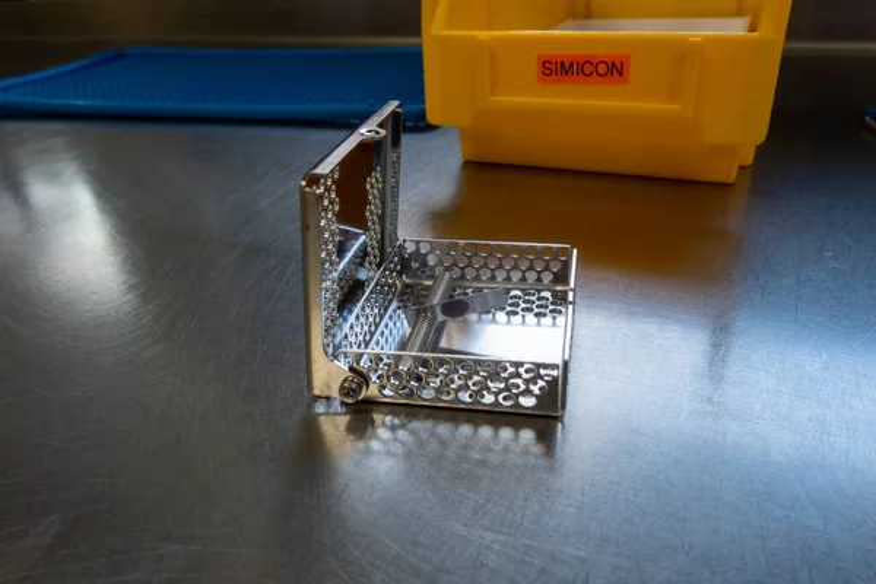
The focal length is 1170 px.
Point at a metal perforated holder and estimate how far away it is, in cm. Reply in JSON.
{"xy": [424, 295], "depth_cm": 45.9}
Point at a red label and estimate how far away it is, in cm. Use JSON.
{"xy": [584, 69], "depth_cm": 54.8}
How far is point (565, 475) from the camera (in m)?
0.367
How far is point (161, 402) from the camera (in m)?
0.401
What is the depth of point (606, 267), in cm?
48.3
